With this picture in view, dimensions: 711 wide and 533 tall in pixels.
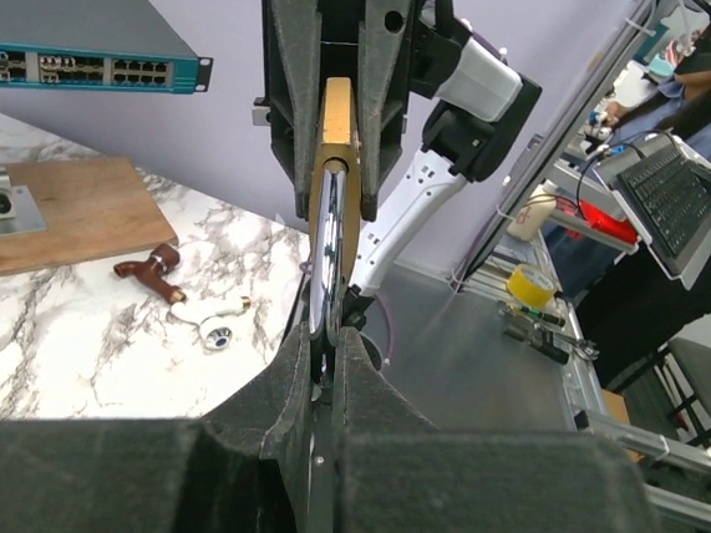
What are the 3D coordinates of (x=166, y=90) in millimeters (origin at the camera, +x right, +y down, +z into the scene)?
(-214, -199, 550)

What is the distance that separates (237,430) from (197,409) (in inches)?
22.17

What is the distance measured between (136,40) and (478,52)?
36.2 cm

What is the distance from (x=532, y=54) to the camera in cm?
73.2

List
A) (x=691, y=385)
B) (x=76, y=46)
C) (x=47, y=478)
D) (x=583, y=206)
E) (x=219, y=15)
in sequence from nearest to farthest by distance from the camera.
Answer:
(x=47, y=478) < (x=76, y=46) < (x=219, y=15) < (x=583, y=206) < (x=691, y=385)

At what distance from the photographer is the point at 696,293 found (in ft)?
4.48

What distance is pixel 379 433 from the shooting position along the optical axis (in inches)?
1.38

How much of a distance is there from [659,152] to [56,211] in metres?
0.93

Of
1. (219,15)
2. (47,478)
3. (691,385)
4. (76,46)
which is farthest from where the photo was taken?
(691,385)

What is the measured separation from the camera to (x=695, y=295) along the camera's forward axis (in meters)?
1.37

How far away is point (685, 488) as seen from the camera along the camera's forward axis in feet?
2.71

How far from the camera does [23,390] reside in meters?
0.53

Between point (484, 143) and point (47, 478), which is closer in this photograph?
point (47, 478)

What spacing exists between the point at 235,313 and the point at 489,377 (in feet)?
1.43

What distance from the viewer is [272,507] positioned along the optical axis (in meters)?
0.06

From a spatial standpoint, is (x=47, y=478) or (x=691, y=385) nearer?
(x=47, y=478)

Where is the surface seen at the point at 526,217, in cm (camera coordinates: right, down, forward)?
(41.0, -11.8, 118.0)

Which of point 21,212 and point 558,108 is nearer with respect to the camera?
point 21,212

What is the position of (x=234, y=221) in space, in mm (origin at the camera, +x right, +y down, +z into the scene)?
(-215, -81, 868)

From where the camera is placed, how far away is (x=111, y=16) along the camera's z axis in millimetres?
542

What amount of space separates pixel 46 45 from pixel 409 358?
2.020ft

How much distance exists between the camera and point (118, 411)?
1.799ft

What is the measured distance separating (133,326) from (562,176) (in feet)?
2.32
